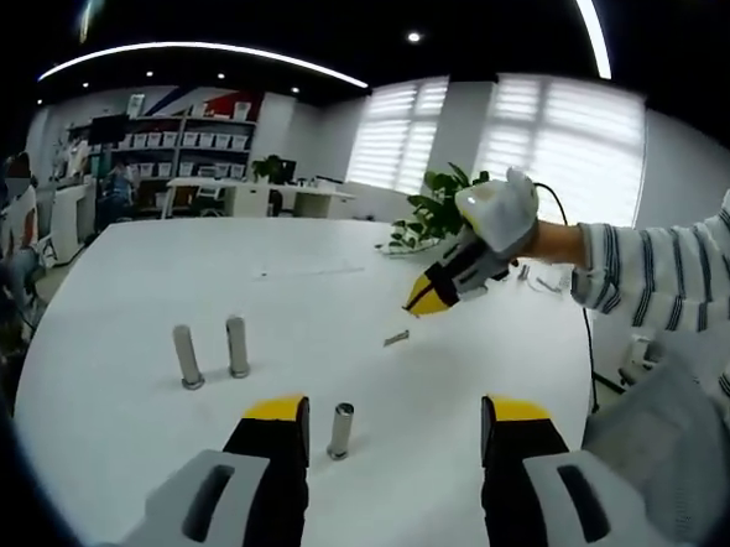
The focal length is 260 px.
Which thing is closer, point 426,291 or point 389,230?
point 426,291

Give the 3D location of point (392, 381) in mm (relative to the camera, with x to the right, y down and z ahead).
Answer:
(31, 127, 287)

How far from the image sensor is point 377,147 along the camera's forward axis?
3707 millimetres

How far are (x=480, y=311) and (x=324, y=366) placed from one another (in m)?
0.400

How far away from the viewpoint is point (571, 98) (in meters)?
1.486

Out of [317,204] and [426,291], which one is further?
[317,204]

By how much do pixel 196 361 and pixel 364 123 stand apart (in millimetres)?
4576

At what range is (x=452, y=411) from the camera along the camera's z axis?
0.822 ft

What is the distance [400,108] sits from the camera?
332.0 centimetres

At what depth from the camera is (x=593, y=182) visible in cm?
153.1

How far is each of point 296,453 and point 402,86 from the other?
4.377 metres

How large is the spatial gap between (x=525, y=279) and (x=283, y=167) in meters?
3.431

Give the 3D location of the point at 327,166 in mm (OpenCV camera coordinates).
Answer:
(-762, -2076, 4762)

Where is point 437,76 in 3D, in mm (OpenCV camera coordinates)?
(903, -2729, 2735)

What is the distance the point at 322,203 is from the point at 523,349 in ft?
10.857

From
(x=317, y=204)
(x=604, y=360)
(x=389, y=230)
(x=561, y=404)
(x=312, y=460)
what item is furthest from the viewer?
(x=317, y=204)

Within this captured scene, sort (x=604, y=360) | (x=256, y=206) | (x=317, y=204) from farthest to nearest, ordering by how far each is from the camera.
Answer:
1. (x=317, y=204)
2. (x=256, y=206)
3. (x=604, y=360)

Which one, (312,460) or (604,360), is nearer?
(312,460)

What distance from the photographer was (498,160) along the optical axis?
2.238 metres

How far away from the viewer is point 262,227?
0.863m

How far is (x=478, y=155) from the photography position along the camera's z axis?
94.58 inches

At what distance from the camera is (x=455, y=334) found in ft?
1.381

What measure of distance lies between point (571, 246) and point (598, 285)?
5.2 centimetres
